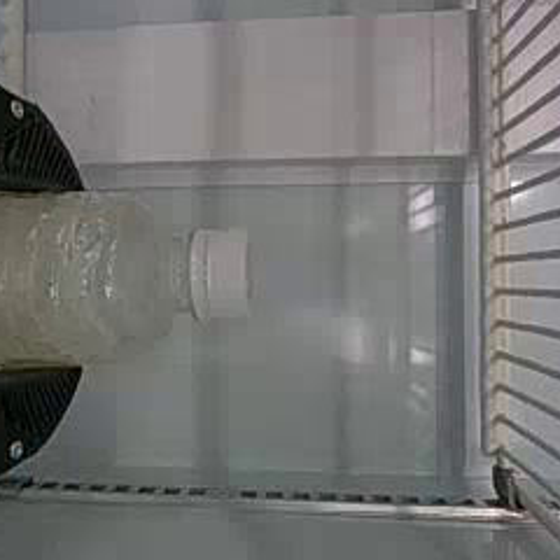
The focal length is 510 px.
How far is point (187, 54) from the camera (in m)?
0.301
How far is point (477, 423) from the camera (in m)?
0.296
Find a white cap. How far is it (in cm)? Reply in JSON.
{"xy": [218, 246], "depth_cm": 16.2}
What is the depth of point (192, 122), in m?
0.303
